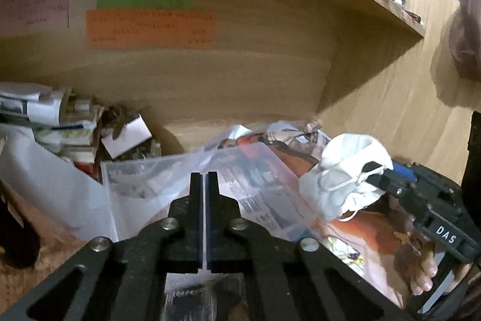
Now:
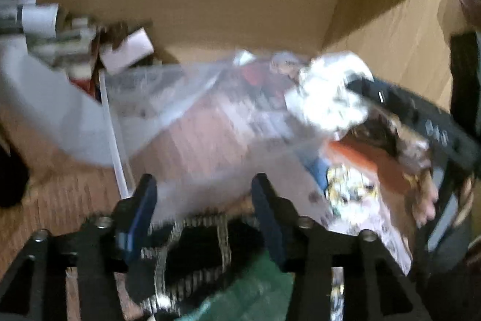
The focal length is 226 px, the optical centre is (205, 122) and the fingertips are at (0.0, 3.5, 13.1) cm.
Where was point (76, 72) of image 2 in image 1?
[80, 157]
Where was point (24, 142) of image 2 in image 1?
[36, 219]
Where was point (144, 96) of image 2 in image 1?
[143, 179]
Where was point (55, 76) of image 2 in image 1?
[61, 162]
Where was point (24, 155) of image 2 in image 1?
[36, 228]
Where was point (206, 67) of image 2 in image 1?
[201, 149]
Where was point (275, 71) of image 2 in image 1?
[270, 140]
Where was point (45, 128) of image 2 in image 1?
[54, 209]
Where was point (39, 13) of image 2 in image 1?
[42, 107]
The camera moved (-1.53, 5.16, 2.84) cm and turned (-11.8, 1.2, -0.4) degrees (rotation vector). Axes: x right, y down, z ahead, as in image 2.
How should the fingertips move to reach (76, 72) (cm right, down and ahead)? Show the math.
In image 1: (80, 157)
Lens distortion: too large to triangulate
Depth by eye ≈ 23.9 cm
Right of the camera ≈ -15.7 cm
Down from the camera ≈ -6.1 cm
From the fingertips = (right, down, depth) − fingertips = (-15.7, -6.1, 23.9) − (0.0, 3.5, 13.1) = (-15.7, -9.6, 10.8) cm
Would the fingertips close on that exact spot? no
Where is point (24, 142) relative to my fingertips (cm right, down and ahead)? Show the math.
In image 1: (36, 219)
Lens distortion: too large to triangulate
Depth by eye ≈ 17.8 cm
Right of the camera ≈ -18.7 cm
Down from the camera ≈ 2.1 cm
From the fingertips = (right, down, depth) − fingertips = (-18.7, 2.1, 17.8) − (0.0, 3.5, 13.1) = (-18.7, -1.4, 4.7) cm
Would the fingertips close on that exact spot? no
